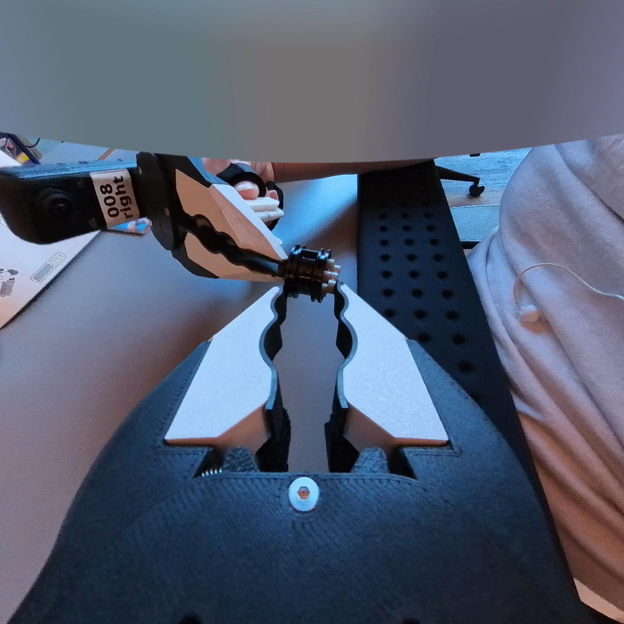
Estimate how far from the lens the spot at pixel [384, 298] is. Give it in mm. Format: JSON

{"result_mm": 222}

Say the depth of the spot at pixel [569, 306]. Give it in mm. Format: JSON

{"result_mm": 157}

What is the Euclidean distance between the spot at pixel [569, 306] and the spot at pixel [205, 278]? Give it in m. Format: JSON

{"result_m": 0.306}

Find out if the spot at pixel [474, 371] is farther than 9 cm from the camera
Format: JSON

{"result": true}

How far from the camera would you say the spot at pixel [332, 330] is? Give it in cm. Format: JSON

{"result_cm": 23.4}

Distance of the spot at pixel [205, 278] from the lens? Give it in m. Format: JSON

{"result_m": 0.290}

